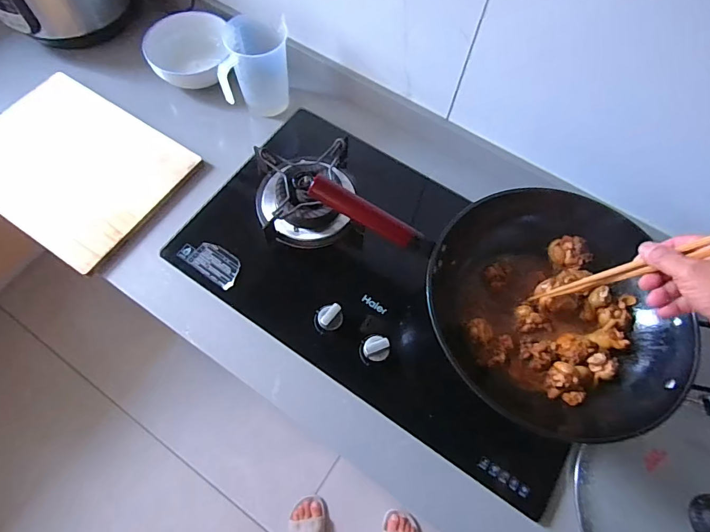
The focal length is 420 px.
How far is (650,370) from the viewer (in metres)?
0.555

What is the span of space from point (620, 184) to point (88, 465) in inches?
61.87

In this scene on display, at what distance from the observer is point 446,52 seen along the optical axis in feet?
2.358

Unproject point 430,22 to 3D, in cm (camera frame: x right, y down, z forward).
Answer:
(12.5, -40.4, 69.6)

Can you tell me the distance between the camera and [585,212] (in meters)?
0.636

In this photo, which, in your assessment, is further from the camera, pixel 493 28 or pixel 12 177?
pixel 12 177

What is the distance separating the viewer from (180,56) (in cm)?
84.1

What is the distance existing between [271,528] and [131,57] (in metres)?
1.337

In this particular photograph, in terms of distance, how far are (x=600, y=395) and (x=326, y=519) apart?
97.4 centimetres

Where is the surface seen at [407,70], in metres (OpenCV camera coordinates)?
(0.099, -0.371, 0.795)

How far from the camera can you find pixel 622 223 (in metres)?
0.602

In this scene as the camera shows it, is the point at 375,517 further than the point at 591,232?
Yes

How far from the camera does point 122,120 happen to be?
2.599 feet

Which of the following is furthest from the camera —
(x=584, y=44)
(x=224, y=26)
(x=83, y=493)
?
(x=83, y=493)

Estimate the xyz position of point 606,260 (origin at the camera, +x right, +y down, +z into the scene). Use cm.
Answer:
(37.7, -0.8, 63.3)

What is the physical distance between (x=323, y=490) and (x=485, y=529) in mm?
766

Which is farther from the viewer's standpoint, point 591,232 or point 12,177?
point 12,177

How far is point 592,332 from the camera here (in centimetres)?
61.5

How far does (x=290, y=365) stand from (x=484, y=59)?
1.938 ft

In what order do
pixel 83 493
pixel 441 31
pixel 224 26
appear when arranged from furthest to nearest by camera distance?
pixel 83 493 → pixel 224 26 → pixel 441 31

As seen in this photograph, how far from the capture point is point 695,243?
430mm

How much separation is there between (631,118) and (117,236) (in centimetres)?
86.7

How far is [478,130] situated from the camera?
800 millimetres
